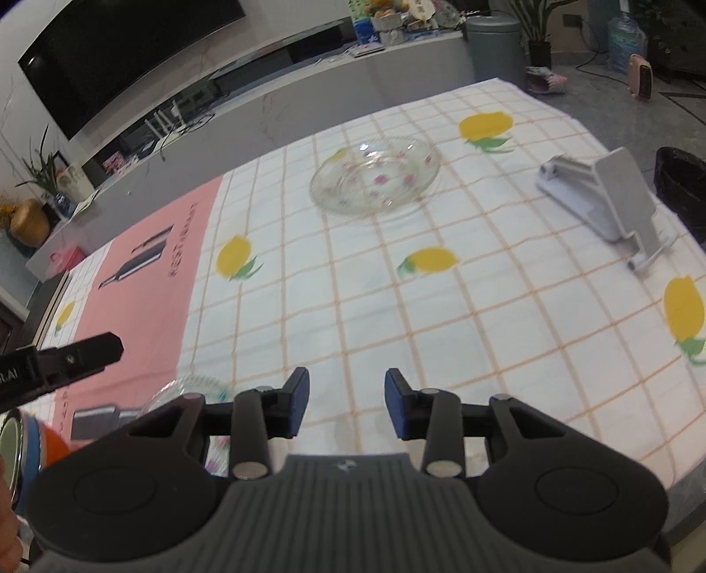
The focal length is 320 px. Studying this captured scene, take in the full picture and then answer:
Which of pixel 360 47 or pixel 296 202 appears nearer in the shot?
pixel 296 202

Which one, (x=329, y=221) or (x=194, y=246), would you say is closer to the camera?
(x=329, y=221)

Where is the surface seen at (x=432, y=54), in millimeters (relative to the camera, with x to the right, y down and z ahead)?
(385, -1103, 1175)

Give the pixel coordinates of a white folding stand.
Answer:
(605,203)

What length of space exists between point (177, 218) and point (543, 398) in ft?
1.838

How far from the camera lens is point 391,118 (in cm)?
46.4

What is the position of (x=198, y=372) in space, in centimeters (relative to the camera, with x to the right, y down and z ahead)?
(-14.2, 7.2, 28.6)

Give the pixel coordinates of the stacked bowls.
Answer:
(27, 437)

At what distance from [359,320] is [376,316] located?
0.047 feet

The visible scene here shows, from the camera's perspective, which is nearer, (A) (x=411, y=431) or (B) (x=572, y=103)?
(A) (x=411, y=431)

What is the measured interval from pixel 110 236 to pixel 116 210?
0.722 feet

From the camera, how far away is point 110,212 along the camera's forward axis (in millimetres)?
1531

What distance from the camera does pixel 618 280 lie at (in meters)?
0.202

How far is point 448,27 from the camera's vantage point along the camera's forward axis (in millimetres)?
1164

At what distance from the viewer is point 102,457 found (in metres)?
0.049

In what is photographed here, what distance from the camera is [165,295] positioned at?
1.234 ft

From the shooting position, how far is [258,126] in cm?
137.2

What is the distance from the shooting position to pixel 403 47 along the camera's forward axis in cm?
114.8

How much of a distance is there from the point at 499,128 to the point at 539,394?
0.349 meters
